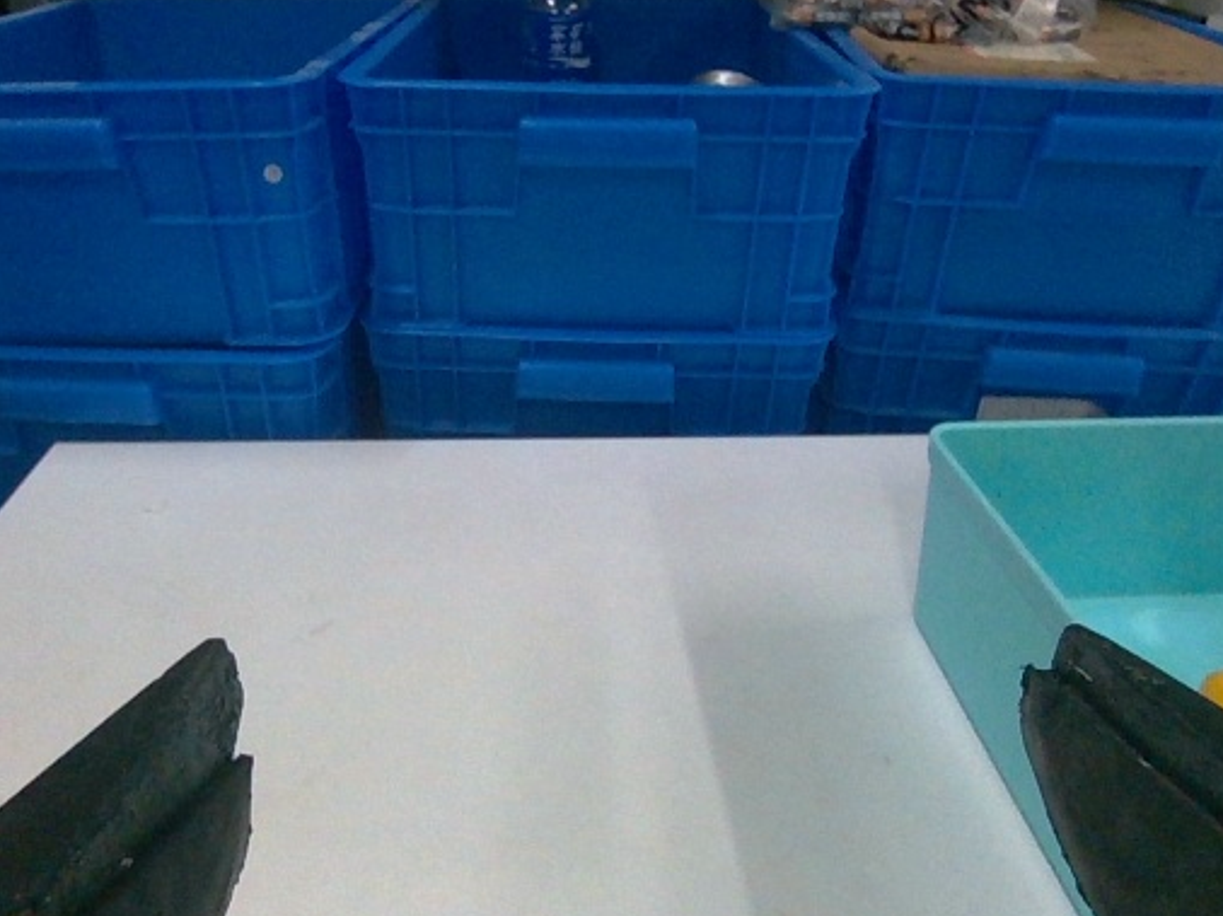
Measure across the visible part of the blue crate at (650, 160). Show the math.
True size ≈ 28.5 cm
Edges: (366, 160), (849, 160)
Size in pixels = 849 − 366 = 483 px
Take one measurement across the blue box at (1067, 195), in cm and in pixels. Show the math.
True size ≈ 15.5 cm
Edges: (1062, 319), (1073, 83)
Size in pixels = √((1073 − 1062)² + (319 − 83)²) = 236 px
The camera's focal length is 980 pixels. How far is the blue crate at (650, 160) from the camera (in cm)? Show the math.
Distance = focal length × true size / size in pixels = 980 × 28.5 / 483 = 57.8 cm
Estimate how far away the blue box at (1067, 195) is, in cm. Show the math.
Distance = focal length × true size / size in pixels = 980 × 15.5 / 236 = 64.4 cm
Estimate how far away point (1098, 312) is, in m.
0.65
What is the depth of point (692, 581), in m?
0.49
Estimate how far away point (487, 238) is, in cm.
59.9
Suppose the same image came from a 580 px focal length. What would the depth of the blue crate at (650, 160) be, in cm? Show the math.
Distance = focal length × true size / size in pixels = 580 × 28.5 / 483 = 34.2 cm
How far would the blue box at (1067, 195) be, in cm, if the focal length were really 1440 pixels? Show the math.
Distance = focal length × true size / size in pixels = 1440 × 15.5 / 236 = 94.6 cm
